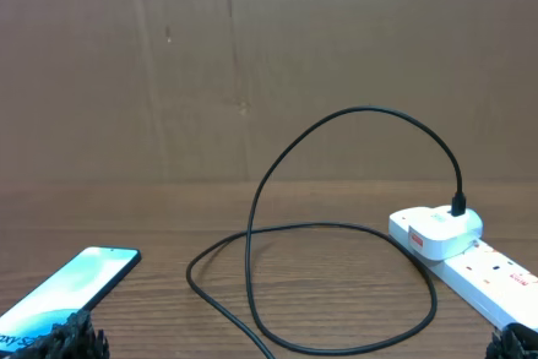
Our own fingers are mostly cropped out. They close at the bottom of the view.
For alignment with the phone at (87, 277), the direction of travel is left.
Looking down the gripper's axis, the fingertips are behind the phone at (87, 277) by 0.273 metres.
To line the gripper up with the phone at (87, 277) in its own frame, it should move 0.234 metres left and 0.181 metres down.
